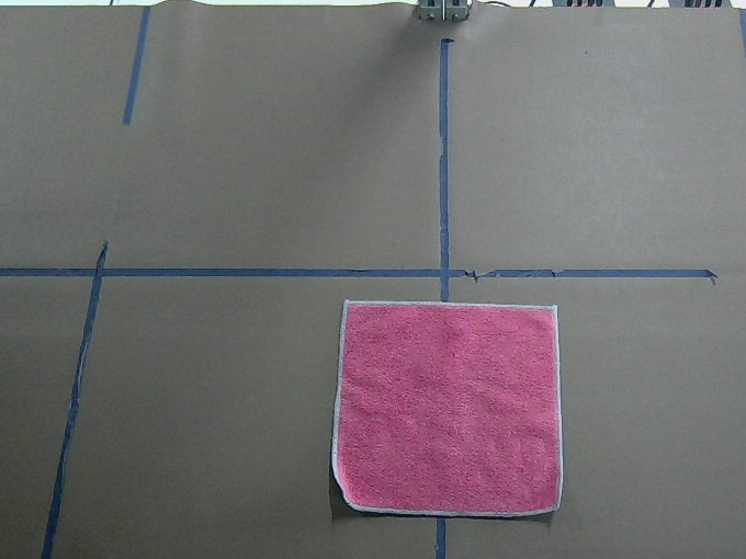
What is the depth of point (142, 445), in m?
0.822
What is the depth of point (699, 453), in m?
0.823
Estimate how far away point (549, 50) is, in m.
1.021
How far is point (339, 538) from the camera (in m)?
0.789
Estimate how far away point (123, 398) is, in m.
0.840
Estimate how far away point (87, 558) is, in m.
0.779
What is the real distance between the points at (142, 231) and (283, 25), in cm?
34.7
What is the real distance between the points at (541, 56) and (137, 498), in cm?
73.7
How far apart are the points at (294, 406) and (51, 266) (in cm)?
34.1
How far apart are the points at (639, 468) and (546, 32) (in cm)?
59.8
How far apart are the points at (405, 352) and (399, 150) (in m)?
0.274
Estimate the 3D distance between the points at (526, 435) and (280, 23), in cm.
64.9
